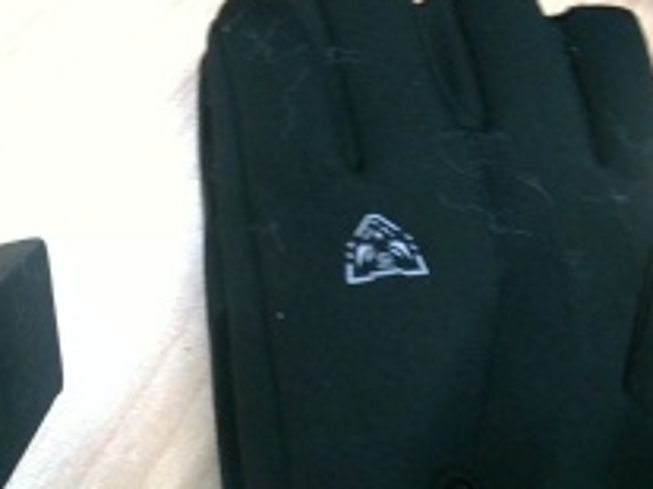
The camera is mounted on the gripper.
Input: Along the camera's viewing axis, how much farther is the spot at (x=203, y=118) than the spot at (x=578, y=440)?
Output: Around 39 millimetres deeper.
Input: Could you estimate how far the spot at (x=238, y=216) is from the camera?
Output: Somewhere near 156 millimetres.
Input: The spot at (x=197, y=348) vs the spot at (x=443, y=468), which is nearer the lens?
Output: The spot at (x=443, y=468) is closest.
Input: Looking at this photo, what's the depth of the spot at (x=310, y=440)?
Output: 123 millimetres from the camera.
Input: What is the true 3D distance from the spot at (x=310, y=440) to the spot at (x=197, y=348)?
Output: Roughly 38 millimetres in a straight line.
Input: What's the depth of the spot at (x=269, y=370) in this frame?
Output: Approximately 133 millimetres.
